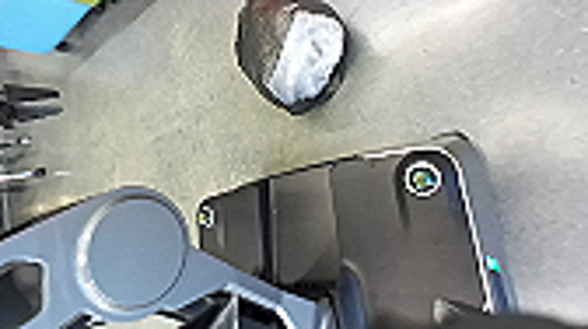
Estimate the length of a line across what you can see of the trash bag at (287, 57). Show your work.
Actual size ~ 28.2 cm
Edges: (239, 57), (344, 57)
Size in pixels = 344 - 239 = 105 px
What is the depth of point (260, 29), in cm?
78.3
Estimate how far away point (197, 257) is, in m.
0.382
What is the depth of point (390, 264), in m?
0.536
